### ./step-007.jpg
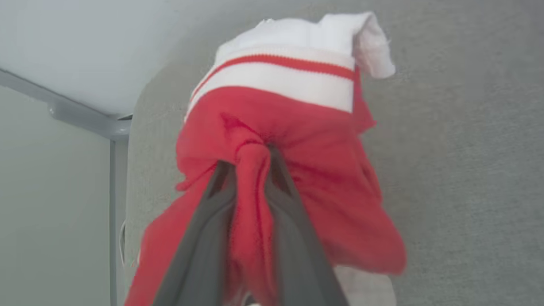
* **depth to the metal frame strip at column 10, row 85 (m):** 0.492
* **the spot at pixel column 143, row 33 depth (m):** 0.463
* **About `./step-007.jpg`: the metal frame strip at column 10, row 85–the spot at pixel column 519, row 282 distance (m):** 0.756
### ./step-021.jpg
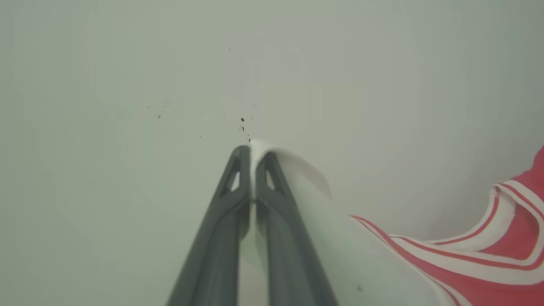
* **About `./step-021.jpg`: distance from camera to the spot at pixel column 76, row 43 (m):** 0.328
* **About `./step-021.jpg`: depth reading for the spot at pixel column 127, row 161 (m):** 0.355
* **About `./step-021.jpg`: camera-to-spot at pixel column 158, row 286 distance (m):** 0.345
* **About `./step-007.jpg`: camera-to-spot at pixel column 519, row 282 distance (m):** 0.178
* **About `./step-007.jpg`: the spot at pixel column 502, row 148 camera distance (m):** 0.198
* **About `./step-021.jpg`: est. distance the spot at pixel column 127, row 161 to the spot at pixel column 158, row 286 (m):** 0.161
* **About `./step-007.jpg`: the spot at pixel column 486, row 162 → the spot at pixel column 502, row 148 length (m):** 0.014
